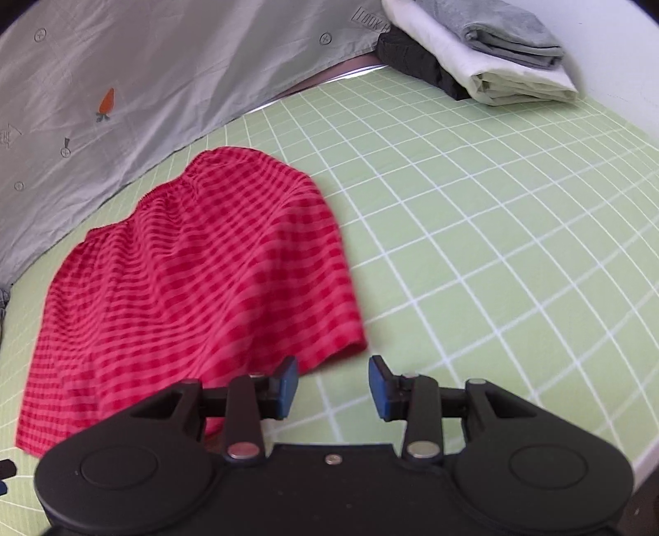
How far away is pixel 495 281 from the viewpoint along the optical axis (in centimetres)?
19.2

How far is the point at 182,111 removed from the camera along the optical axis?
45.6 cm

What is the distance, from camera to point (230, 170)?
0.327 m

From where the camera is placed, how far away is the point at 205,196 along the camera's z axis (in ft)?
1.009

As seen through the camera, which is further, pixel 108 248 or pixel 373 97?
pixel 373 97

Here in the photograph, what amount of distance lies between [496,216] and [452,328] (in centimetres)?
10.9

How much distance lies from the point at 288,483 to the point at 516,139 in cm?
36.9

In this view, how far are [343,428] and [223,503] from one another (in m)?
0.134

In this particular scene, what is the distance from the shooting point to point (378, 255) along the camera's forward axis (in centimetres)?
23.0

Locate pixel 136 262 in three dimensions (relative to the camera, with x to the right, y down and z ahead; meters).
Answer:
(-0.225, -0.022, 0.291)

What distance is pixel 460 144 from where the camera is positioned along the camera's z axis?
0.291 m

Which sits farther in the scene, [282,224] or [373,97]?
[373,97]

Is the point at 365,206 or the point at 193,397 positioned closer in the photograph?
the point at 193,397

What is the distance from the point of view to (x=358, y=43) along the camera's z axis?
0.462 m

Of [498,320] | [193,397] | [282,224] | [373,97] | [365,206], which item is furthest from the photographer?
[373,97]

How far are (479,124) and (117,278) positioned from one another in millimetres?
447

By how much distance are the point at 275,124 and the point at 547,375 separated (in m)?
0.467

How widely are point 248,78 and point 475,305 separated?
533 mm

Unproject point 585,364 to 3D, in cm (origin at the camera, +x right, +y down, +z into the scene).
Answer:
(15.3, 5.1, 14.2)

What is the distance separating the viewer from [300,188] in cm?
27.3

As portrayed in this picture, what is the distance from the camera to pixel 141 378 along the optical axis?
184 mm

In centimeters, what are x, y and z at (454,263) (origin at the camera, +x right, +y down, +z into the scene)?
(8.2, -1.4, 20.9)

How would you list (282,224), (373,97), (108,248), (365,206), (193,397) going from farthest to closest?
1. (373,97)
2. (108,248)
3. (365,206)
4. (282,224)
5. (193,397)
